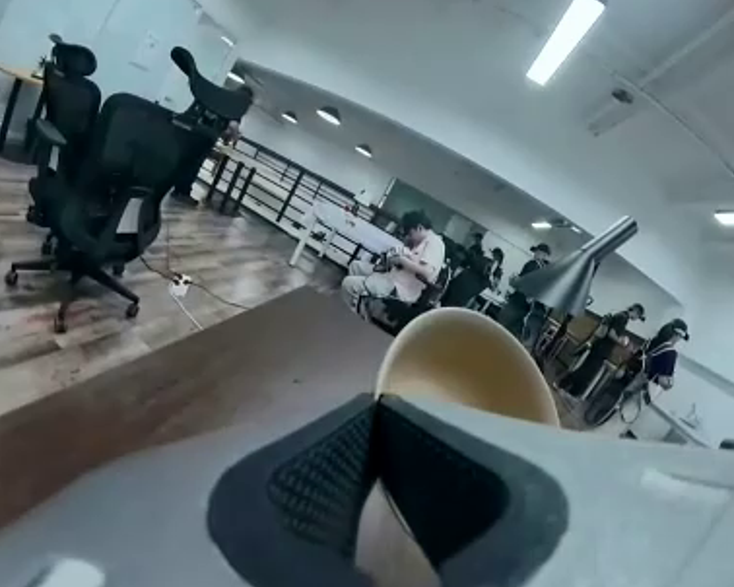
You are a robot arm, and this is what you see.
| viewer distance to pixel column 115, row 286 | 1.2 m |
| pixel column 581, row 82 depth estimate | 2.3 m |
| pixel column 414, row 10 distance from lens | 2.7 m |
| camera proximity pixel column 418, row 37 vs pixel column 142, row 438 | pixel column 142, row 438 |
| direct distance pixel column 115, row 286–pixel column 414, row 10 | 4.3 m |
| closer: pixel column 614, row 273 or pixel column 319, row 391 | pixel column 319, row 391 |
